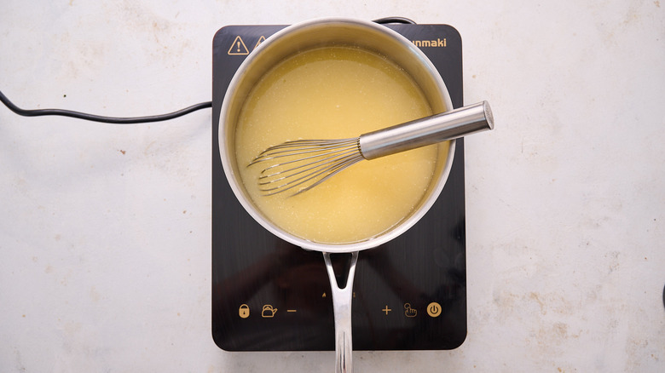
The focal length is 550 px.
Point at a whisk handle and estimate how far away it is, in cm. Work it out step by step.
Location: (428, 130)
Edges: (360, 147), (491, 113)
Span in pixels = sqrt((491 - 360)**2 + (147 - 113)**2) = 135 px
Physical span ~ 11.4 cm
Distance from the camera = focal length * physical span / span in pixels = 550 * 11.4 / 135 = 46.4 cm
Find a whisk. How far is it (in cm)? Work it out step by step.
Location: (367, 146)
Edges: (260, 176), (490, 113)
Span in pixels = sqrt((490 - 260)**2 + (176 - 113)**2) = 238 px
Physical span ~ 22.6 cm
Distance from the camera = focal length * physical span / span in pixels = 550 * 22.6 / 238 = 52.2 cm
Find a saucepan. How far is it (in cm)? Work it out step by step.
Location: (295, 46)
Edges: (328, 18), (344, 370)
Span in pixels = sqrt((344 - 328)**2 + (370 - 18)**2) = 352 px
Physical span ~ 31.9 cm
Distance from the camera = focal length * physical span / span in pixels = 550 * 31.9 / 352 = 49.8 cm
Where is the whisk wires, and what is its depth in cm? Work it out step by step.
Location: (304, 163)
Edges: (259, 176), (359, 149)
Span in pixels = sqrt((359 - 259)**2 + (176 - 149)**2) = 104 px
Physical span ~ 10.0 cm
Distance from the camera = focal length * physical span / span in pixels = 550 * 10.0 / 104 = 52.9 cm
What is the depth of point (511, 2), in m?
0.638
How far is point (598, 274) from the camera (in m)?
0.627
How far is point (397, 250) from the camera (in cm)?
57.2
